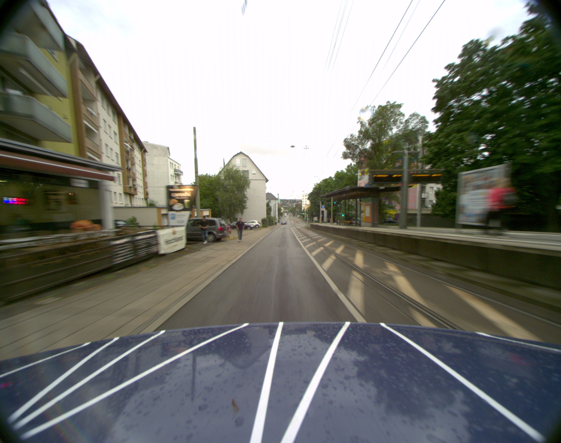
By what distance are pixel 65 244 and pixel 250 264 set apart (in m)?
5.65

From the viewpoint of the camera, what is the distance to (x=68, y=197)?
337 inches

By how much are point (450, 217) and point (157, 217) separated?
2645 cm

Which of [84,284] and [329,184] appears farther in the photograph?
[329,184]

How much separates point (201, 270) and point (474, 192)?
9.72 metres

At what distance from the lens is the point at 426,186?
10.4m

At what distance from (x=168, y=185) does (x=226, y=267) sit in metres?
57.6

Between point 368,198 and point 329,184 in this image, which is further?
point 329,184

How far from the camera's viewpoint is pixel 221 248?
11.8 m

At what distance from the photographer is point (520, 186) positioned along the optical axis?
14659 millimetres

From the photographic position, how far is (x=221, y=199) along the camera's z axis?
36.6 metres

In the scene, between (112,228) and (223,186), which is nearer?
(112,228)

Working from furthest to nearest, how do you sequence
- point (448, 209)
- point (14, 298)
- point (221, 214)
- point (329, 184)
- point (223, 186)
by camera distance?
point (329, 184), point (221, 214), point (223, 186), point (448, 209), point (14, 298)

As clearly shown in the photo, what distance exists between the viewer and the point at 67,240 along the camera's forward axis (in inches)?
231

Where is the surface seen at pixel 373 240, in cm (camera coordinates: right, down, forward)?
(551, 102, 1184)

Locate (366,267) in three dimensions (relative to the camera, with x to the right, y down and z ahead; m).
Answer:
(3.89, 1.98, 9.02)

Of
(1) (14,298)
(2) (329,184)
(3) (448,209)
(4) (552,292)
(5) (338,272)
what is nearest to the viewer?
(4) (552,292)

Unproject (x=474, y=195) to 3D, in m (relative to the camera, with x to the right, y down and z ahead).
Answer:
(6.61, -0.96, 6.75)

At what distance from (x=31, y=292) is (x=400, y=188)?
13517 millimetres

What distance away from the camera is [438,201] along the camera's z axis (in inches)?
1498

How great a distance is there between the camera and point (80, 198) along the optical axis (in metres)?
8.61

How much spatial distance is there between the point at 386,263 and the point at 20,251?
13187mm

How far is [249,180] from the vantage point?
39705 millimetres
